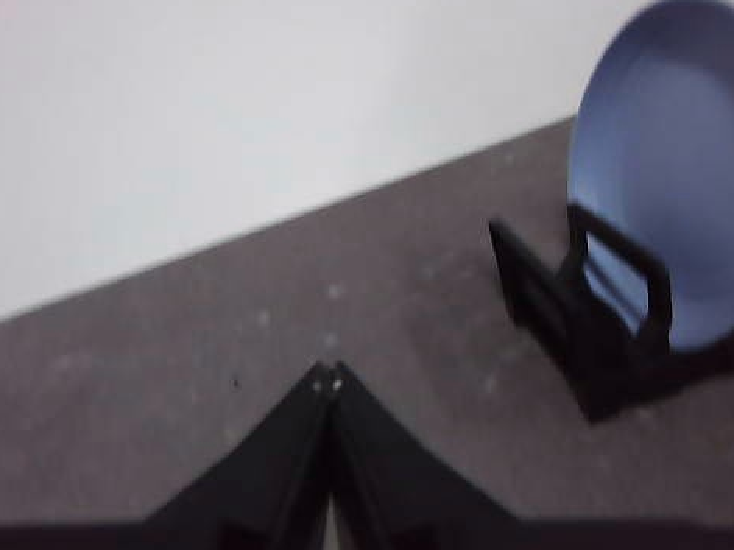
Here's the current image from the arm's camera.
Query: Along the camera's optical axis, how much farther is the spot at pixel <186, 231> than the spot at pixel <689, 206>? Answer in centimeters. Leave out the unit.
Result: 31.1
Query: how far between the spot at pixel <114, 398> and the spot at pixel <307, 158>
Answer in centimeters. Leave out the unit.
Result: 31.8
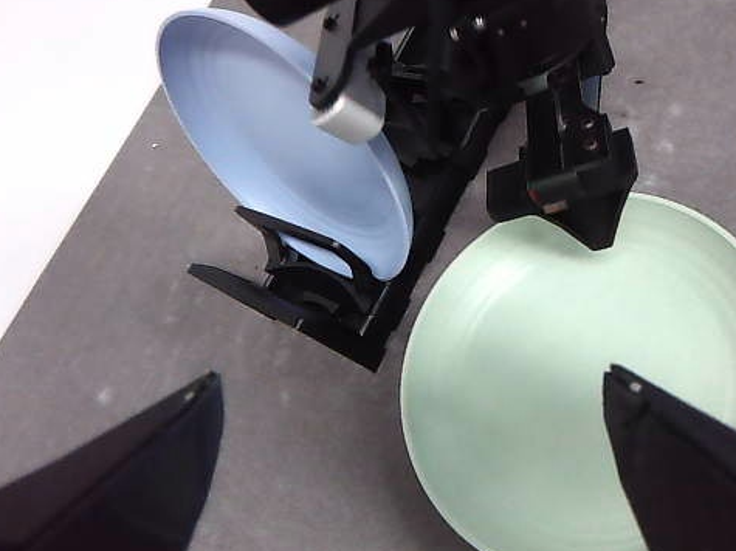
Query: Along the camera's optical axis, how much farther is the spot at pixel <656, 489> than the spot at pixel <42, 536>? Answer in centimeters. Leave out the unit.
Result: 2.7
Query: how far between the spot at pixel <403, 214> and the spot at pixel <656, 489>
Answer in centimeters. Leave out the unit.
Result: 28.7
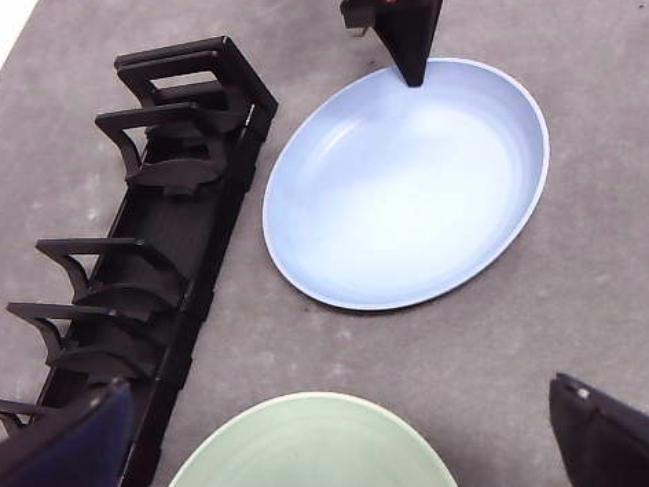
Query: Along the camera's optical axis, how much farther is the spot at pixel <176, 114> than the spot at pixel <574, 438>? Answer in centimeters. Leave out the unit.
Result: 35.6
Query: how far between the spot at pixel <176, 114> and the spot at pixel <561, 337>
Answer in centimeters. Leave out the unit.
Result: 31.1
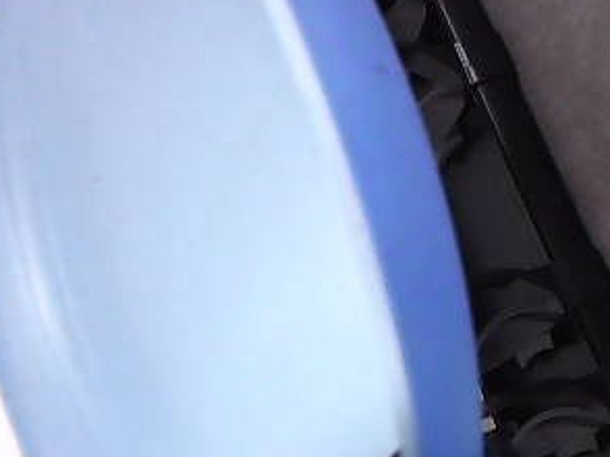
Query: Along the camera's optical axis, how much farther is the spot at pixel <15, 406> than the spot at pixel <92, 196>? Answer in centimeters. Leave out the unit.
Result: 3.5
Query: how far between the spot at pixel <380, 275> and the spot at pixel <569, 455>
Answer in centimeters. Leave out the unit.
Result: 35.1
